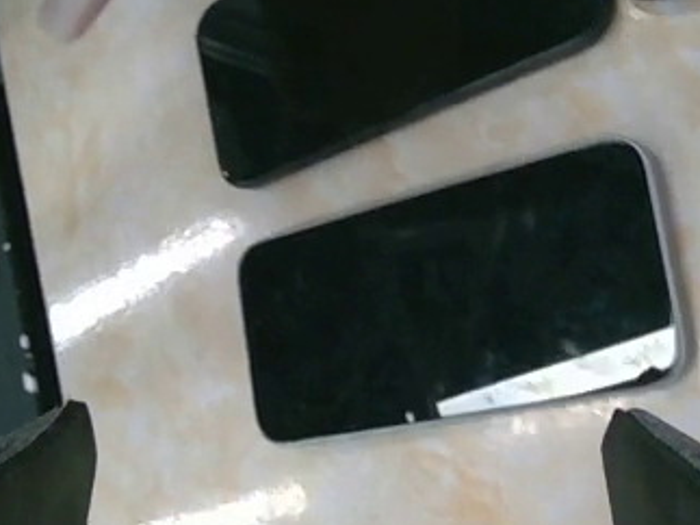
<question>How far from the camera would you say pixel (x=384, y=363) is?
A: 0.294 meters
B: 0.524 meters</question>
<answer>A</answer>
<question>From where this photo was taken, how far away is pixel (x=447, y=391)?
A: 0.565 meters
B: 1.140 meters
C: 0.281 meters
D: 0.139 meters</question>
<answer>C</answer>
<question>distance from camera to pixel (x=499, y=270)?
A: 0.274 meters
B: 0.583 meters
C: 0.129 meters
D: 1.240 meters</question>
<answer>A</answer>
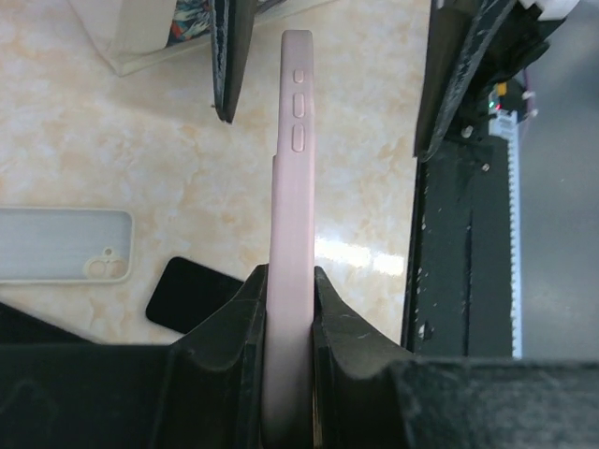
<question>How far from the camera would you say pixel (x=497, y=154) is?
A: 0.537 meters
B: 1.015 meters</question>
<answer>A</answer>
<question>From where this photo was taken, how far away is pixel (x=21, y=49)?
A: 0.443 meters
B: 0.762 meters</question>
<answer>A</answer>
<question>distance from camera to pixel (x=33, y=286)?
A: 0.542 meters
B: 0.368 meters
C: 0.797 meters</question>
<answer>B</answer>
